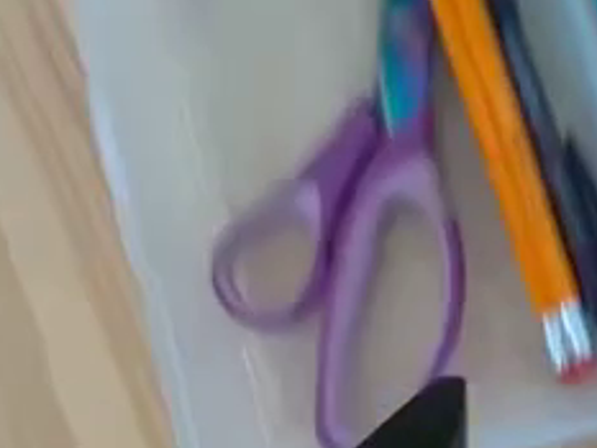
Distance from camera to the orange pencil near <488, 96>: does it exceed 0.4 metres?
no

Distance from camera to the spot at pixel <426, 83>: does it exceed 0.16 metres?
yes

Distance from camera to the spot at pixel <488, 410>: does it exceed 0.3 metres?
no

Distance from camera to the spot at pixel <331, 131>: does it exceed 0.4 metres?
no

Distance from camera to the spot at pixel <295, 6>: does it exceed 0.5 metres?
no

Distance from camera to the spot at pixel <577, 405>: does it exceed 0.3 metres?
no

